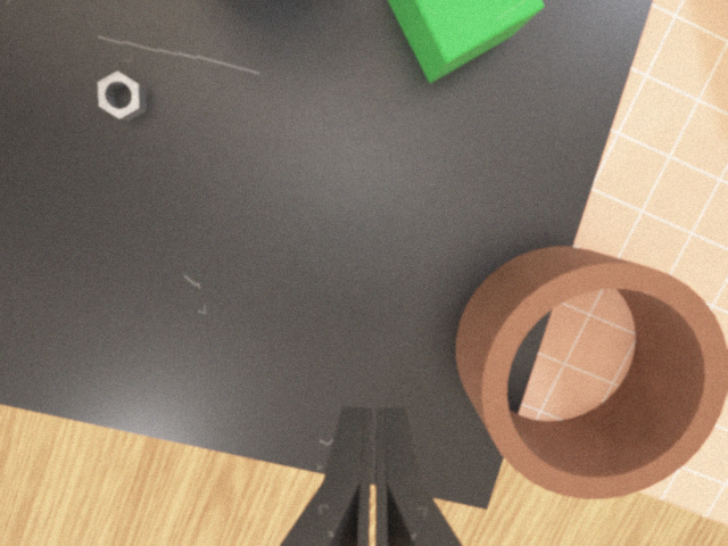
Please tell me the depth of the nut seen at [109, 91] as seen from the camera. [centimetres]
21.0 centimetres.
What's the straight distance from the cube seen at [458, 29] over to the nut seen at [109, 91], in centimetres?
14.3 centimetres.
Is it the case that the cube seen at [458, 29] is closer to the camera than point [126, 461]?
Yes.
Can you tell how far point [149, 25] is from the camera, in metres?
0.211 metres.
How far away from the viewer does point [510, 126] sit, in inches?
8.7 inches.
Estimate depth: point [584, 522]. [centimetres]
108.4 centimetres.
